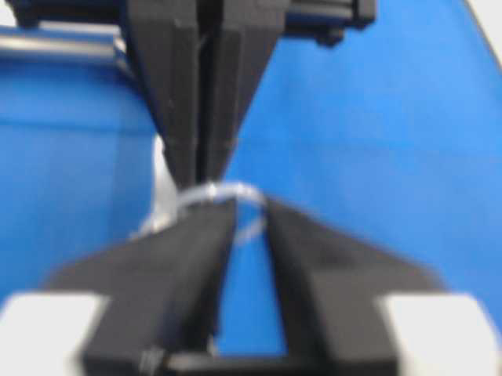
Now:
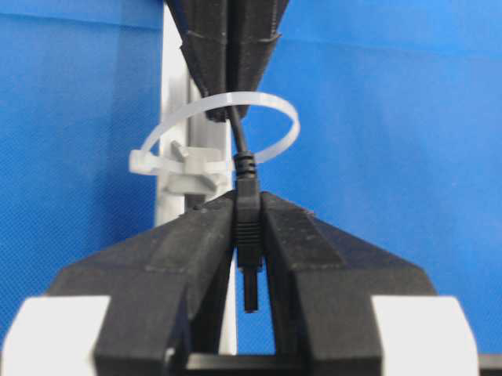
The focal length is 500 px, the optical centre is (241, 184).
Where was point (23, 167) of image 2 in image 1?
[34, 251]
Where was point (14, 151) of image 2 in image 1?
[26, 238]
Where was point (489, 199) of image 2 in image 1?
[441, 272]
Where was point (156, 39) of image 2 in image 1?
[149, 141]
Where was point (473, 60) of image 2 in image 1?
[421, 153]
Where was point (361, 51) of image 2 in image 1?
[325, 147]
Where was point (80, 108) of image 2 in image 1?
[84, 200]
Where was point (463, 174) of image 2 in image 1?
[417, 250]
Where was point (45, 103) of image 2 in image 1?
[54, 197]
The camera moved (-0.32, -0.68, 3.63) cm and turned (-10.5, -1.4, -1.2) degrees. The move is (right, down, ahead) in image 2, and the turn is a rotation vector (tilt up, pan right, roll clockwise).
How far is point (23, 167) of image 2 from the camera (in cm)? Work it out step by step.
In image 1: (34, 251)
Lens distortion: small
Corrected for the turn = (34, 251) rotated by (10.5, 1.4, 1.2) degrees = (49, 155)
Disparity in x = 49 - 23 = 26 px
Pixels from centre = 49 - 241 = -192 px
Depth = (focal length * move right - pixels from centre * move ahead) / disparity = (500 * (-0.32) - (-192) * 3.63) / 26 = (-160 - (-696.96)) / 26 = 536.96 / 26 = 20.7 cm
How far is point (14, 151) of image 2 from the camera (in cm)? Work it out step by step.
In image 1: (26, 238)
Lens distortion: small
Corrected for the turn = (26, 238) rotated by (10.5, 1.4, 1.2) degrees = (41, 142)
Disparity in x = 41 - 14 = 27 px
Pixels from centre = 41 - 241 = -200 px
Depth = (focal length * move right - pixels from centre * move ahead) / disparity = (500 * (-0.32) - (-200) * 3.63) / 27 = (-160 - (-726)) / 27 = 566 / 27 = 21.0 cm
